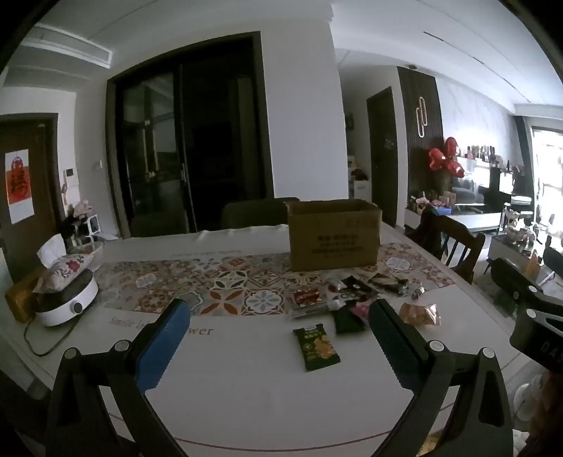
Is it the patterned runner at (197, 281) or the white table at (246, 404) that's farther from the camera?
the patterned runner

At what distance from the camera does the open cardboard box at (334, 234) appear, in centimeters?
around 50.3 cm

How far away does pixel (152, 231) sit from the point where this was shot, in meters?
around 0.973 m

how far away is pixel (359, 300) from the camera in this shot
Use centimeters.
around 41.0 cm

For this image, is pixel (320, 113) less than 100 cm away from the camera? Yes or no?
no

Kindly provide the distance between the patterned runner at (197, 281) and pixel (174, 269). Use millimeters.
around 136 mm

